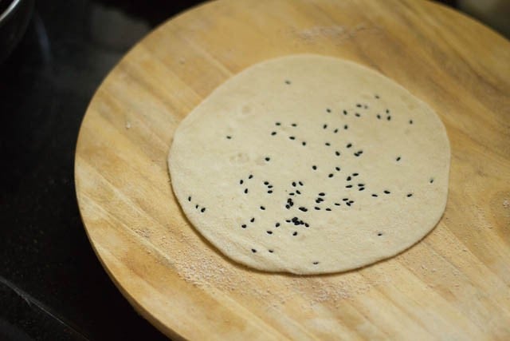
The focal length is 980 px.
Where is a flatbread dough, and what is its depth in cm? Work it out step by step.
Location: (311, 167)
Edges: (168, 162), (448, 167)
Apparent size = sqrt((448 - 168)^2 + (167 - 162)^2) = 280 px
True size ≈ 14.8 cm
Depth = focal length * true size / apparent size = 980 * 14.8 / 280 = 51.8 cm
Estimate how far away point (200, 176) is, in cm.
51.2
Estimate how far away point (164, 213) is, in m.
0.50
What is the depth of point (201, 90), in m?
0.55
